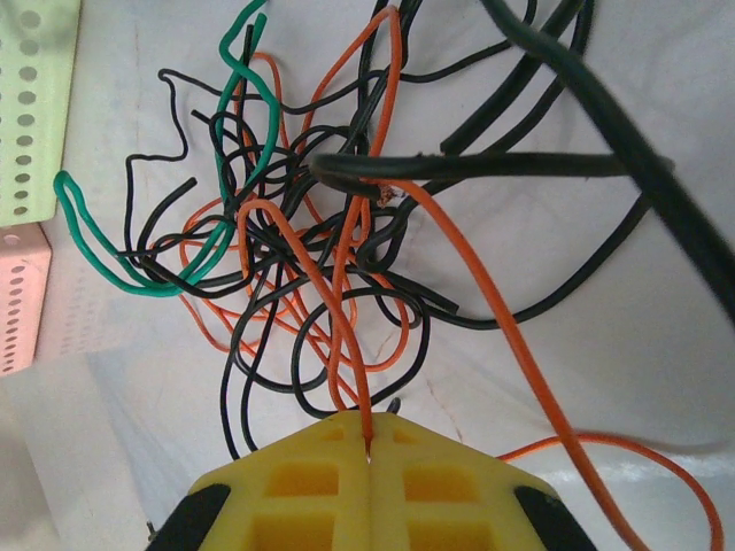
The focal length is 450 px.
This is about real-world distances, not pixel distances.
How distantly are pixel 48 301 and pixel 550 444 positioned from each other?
1.341 ft

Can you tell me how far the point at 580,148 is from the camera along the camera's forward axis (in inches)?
3.72

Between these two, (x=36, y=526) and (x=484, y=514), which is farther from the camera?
(x=36, y=526)

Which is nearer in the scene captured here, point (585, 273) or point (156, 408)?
point (585, 273)

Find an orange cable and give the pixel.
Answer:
(364,396)

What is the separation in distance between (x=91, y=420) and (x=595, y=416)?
40.0 centimetres

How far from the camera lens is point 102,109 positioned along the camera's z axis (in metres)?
0.237

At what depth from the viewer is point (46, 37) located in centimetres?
22.5

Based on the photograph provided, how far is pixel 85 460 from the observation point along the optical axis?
0.414 meters

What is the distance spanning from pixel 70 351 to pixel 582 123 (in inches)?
16.12

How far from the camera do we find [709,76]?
0.079m

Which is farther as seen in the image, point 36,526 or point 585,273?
point 36,526

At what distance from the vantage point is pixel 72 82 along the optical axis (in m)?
0.254

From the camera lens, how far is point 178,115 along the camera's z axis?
192mm

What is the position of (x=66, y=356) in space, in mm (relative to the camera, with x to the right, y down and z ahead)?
(-254, 69, 379)

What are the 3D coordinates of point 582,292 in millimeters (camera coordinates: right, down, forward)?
(48, 4, 100)

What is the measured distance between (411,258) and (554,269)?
0.040 meters

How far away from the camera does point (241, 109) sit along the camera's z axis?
15.2cm
